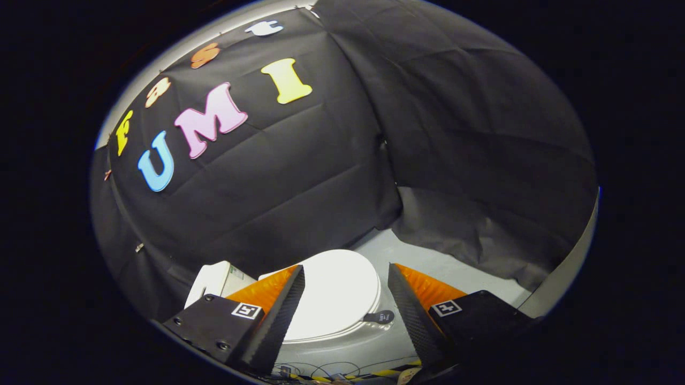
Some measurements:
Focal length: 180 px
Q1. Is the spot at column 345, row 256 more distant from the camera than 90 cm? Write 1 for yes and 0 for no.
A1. 0

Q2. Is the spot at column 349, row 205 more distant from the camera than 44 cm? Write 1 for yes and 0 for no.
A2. 1

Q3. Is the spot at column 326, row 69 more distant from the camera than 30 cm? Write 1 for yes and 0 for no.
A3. 1

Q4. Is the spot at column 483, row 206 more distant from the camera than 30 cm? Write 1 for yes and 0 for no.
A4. 1

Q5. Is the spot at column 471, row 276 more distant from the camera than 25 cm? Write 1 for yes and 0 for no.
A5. 1

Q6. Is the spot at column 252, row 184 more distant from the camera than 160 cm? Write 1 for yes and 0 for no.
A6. 0

